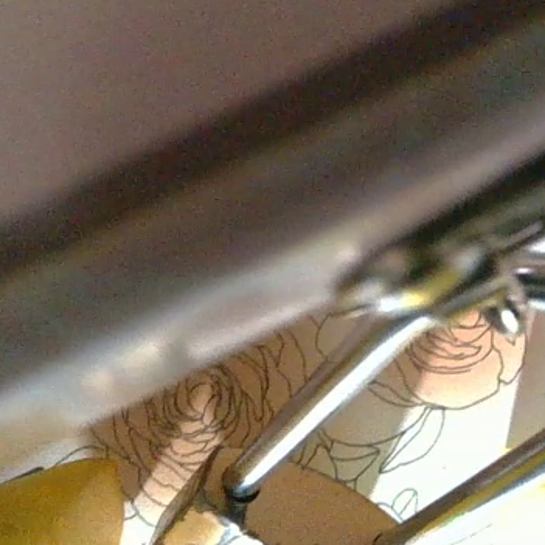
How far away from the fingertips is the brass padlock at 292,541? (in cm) around 1.0 cm
